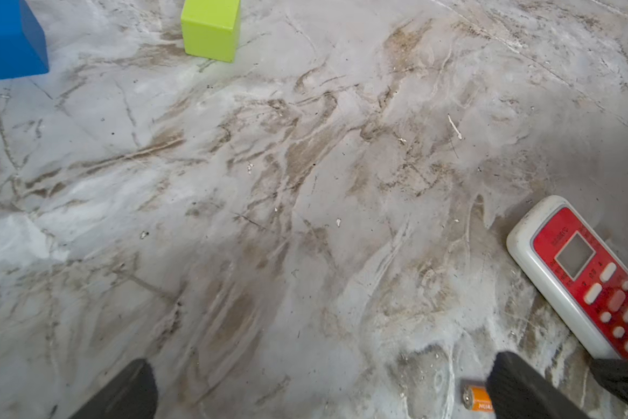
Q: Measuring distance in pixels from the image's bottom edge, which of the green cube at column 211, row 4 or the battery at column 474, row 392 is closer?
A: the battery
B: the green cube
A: A
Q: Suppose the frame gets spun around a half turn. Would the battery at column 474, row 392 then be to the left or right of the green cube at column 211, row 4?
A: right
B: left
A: B
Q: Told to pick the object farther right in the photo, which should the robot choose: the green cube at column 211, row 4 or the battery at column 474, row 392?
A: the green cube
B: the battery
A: B
